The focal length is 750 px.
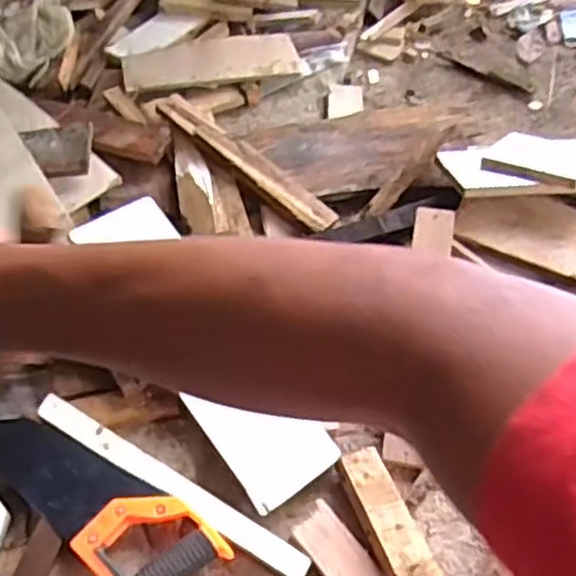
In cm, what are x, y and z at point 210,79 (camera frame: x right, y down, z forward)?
(-12.4, -33.2, 119.9)

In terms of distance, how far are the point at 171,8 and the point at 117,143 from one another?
1.360 ft

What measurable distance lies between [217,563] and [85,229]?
1.383 ft

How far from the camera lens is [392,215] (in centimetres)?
104.7

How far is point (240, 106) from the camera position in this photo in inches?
47.29

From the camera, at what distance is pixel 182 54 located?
1204mm

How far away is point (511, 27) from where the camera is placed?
4.534 ft

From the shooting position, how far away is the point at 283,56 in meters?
1.235

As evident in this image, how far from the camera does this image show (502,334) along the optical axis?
0.749 ft

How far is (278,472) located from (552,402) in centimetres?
64.6

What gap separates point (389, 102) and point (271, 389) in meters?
1.063

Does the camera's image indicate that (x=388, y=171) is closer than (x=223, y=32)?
Yes

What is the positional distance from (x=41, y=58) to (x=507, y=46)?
0.800 m

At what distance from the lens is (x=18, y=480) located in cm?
78.0

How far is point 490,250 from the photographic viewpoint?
3.344 feet

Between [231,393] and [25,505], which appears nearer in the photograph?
[231,393]

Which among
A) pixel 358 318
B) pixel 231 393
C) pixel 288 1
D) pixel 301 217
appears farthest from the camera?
pixel 288 1

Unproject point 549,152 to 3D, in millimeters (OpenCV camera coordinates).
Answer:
(380, -197, 1113)

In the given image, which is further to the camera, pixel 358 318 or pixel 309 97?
pixel 309 97

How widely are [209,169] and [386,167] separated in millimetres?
262

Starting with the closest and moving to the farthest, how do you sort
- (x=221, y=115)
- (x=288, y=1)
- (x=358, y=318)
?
(x=358, y=318)
(x=221, y=115)
(x=288, y=1)

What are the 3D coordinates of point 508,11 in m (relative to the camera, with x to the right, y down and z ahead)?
(0.405, -0.509, 1.412)

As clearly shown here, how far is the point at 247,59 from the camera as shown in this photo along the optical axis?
1.212 metres
